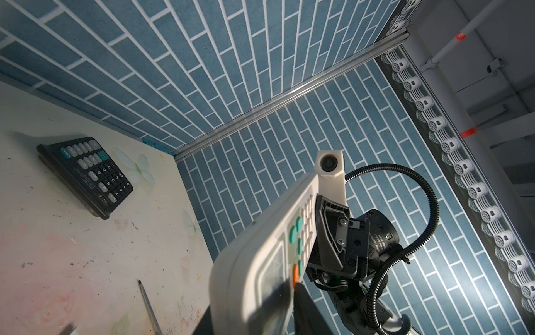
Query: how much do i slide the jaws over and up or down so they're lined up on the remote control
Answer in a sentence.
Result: The planar move that aligns the end effector with the remote control is 0.1 centimeters right and 4.1 centimeters up.
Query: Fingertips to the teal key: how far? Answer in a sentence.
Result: Measured at the fingertips, my distance to the teal key is 36.3 centimeters.
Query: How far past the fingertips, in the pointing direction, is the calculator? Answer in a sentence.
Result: In the pointing direction, the distance still to close between the jaws and the calculator is 21.5 centimeters.
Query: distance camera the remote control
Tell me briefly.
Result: The remote control sits 5.8 centimeters from the camera.
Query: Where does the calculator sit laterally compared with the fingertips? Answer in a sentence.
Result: The TCP must translate sideways to align with the calculator, by 27.5 centimeters left.
